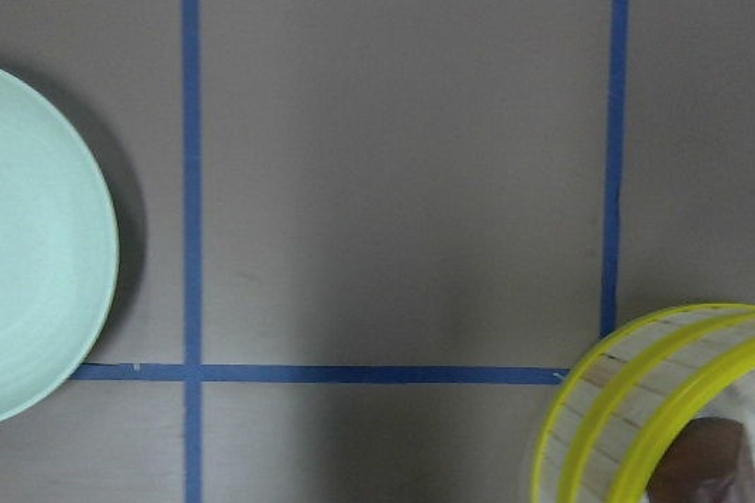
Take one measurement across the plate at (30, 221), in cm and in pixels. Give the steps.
True span ≈ 16.6 cm
Opposite edges: (31, 89), (31, 404)
Span in pixels = 404 - 89 = 315 px
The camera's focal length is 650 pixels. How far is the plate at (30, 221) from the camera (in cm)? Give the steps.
Distance from the camera = focal length · true span / span in pixels = 650 · 16.6 / 315 = 34.3 cm
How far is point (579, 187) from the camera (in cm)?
38.4
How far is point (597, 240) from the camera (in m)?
0.386
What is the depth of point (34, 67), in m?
0.363
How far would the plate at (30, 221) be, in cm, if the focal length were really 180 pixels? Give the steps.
Distance from the camera = focal length · true span / span in pixels = 180 · 16.6 / 315 = 9.5 cm
